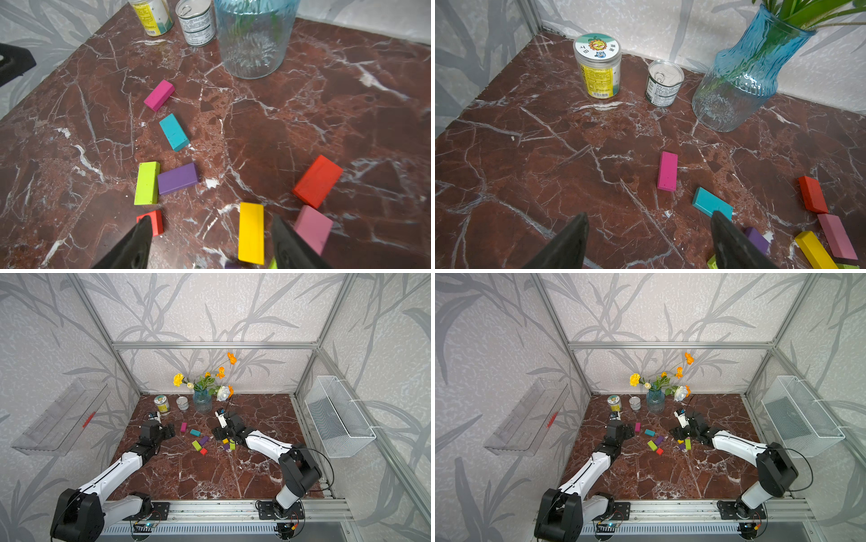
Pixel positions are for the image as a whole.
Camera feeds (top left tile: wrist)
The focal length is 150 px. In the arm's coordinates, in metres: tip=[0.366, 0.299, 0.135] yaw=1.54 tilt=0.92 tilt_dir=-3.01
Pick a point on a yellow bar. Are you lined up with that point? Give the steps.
Yellow bar: pixel (251, 232)
Where the gripper would land if it went straight down: (229, 216)
Offset right in the image: about 0.028 m
Offset up in the image: about -0.016 m
Image right, in the arm's axes = (cos(yaw), sin(yaw)) = (cos(1.54), sin(1.54)) = (0.031, 1.000)
Image up, in the arm's axes = (-sin(yaw), cos(yaw)) = (-1.000, 0.031)
Move = offset right * image right + offset up * image up = 0.028 * (0.031, 1.000) + (-0.016) * (-1.000, 0.031) = (0.017, 0.028) m
Goal = tip + move = (0.366, 0.299) + (0.017, 0.028) = (0.383, 0.327) m
Distance to move = sqrt(0.017^2 + 0.028^2) = 0.033 m
Lined up (within 0.02 m)? 0.033 >= 0.02, so no
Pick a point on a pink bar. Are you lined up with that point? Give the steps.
Pink bar: pixel (312, 229)
Where the gripper would land if it went straight down: (229, 216)
Offset right in the image: about 0.096 m
Offset up in the image: about -0.012 m
Image right, in the arm's axes = (cos(yaw), sin(yaw)) = (cos(1.54), sin(1.54)) = (0.031, 1.000)
Image up, in the arm's axes = (-sin(yaw), cos(yaw)) = (-1.000, 0.031)
Move = offset right * image right + offset up * image up = 0.096 * (0.031, 1.000) + (-0.012) * (-1.000, 0.031) = (0.015, 0.096) m
Goal = tip + move = (0.366, 0.299) + (0.015, 0.096) = (0.381, 0.395) m
Distance to move = sqrt(0.015^2 + 0.096^2) = 0.097 m
Lined up (within 0.02 m)? 0.097 >= 0.02, so no
